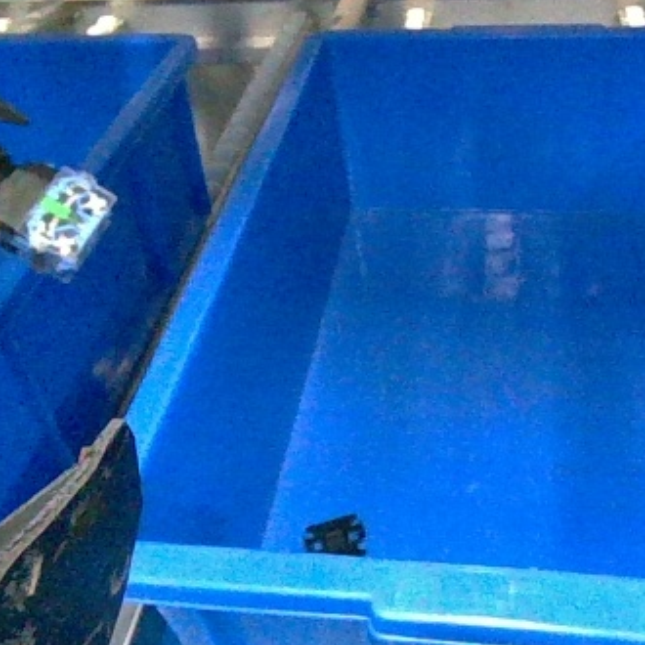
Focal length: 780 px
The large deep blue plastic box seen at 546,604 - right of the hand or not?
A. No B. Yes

B

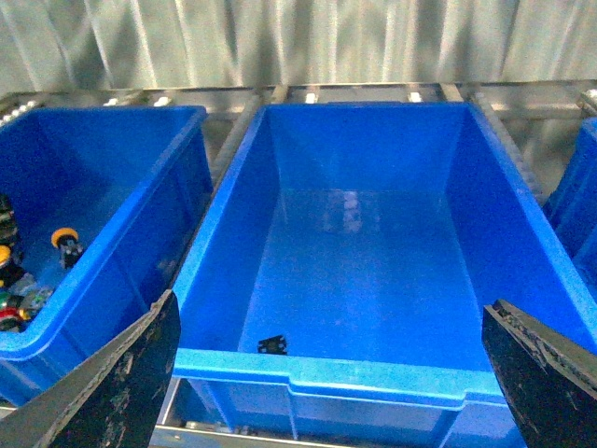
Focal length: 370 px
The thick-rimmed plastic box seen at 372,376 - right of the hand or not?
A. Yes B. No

A

